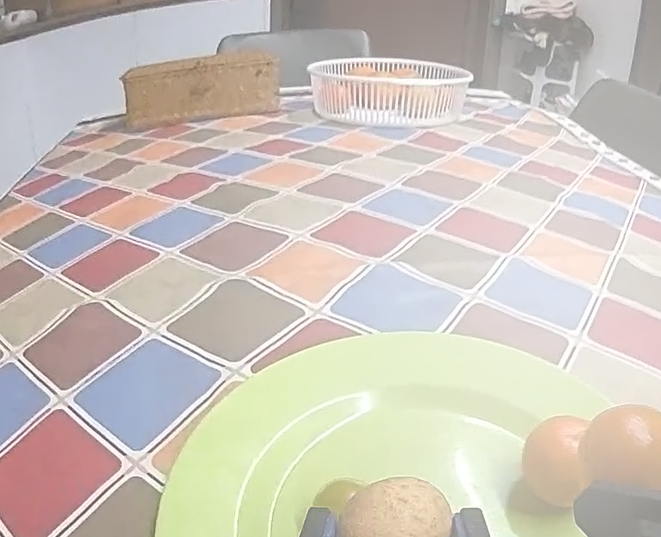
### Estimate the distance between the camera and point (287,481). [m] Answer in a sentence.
Along the camera's viewing axis, point (287,481) is 0.213 m out.

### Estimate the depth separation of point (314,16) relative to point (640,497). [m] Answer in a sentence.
The depth of point (314,16) minus the depth of point (640,497) comes out to 2.033 m.

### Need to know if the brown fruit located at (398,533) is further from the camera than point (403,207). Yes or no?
No.

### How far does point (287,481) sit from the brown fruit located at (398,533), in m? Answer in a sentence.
Point (287,481) lies at a distance from the brown fruit located at (398,533) of about 0.122 m.

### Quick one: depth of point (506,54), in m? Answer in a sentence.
Relative to the camera, point (506,54) sits at a depth of 2.099 m.

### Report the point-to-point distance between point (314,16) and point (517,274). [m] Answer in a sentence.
The distance separating point (314,16) and point (517,274) is roughly 2.090 m.

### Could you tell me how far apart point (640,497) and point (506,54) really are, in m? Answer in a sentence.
A straight line from point (640,497) to point (506,54) would be 2.332 m long.

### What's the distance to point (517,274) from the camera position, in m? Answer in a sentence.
From the lens, point (517,274) is about 0.378 m away.

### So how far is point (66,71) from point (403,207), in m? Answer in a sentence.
The distance of point (66,71) from point (403,207) is about 1.670 m.

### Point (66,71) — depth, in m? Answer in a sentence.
The range from the camera to point (66,71) is 1.635 m.

